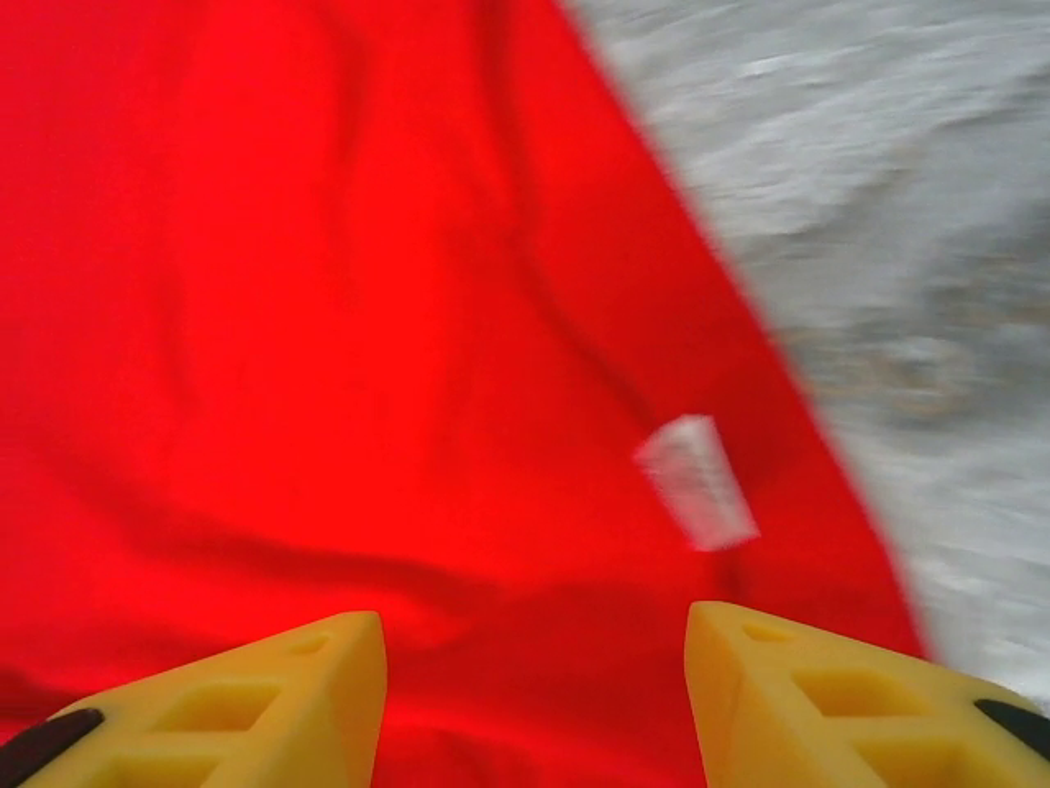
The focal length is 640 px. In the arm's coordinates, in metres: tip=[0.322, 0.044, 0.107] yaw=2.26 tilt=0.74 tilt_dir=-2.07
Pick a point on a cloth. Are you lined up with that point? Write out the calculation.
Cloth: at (328, 330)
Where the gripper would land if lowered vertically: (639, 591)
Offset right in the picture ≈ -0.101 m
Offset up in the picture ≈ 0.087 m
Picture right, in the arm's axes = (cos(yaw), sin(yaw)) = (cos(2.26), sin(2.26)) = (-0.636, 0.772)
Picture up, in the arm's axes = (-sin(yaw), cos(yaw)) = (-0.772, -0.636)
Move = offset right × picture right + offset up × picture up = -0.101 × (-0.636, 0.772) + 0.087 × (-0.772, -0.636) = (-0.003, -0.133) m
Target = tip + move = (0.322, 0.044) + (-0.003, -0.133) = (0.319, -0.089) m
Distance to move = √((-0.003)² + (-0.133)²) = 0.133 m
Lined up (within 0.02 m)? 0.133 ≥ 0.02, so no
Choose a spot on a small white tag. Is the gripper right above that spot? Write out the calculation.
Small white tag: at (699, 480)
Where the gripper would land if lowered vertically: (639, 591)
Offset right in the picture ≈ 0.018 m
Offset up in the picture ≈ 0.029 m
Picture right, in the arm's axes = (cos(yaw), sin(yaw)) = (cos(2.26), sin(2.26)) = (-0.636, 0.772)
Picture up, in the arm's axes = (-sin(yaw), cos(yaw)) = (-0.772, -0.636)
Move = offset right × picture right + offset up × picture up = 0.018 × (-0.636, 0.772) + 0.029 × (-0.772, -0.636) = (-0.034, -0.005) m
Target = tip + move = (0.322, 0.044) + (-0.034, -0.005) = (0.288, 0.039) m
Distance to move = √((-0.034)² + (-0.005)²) = 0.034 m
Lined up (within 0.02 m)? 0.034 ≥ 0.02, so no
